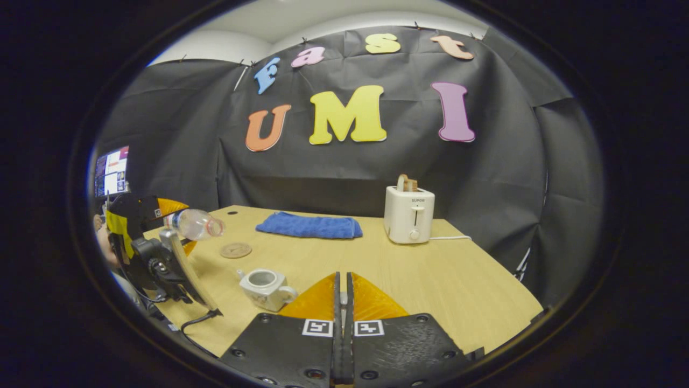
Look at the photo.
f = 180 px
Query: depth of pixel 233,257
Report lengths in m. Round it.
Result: 0.37 meters, roughly.
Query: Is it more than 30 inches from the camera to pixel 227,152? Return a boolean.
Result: True
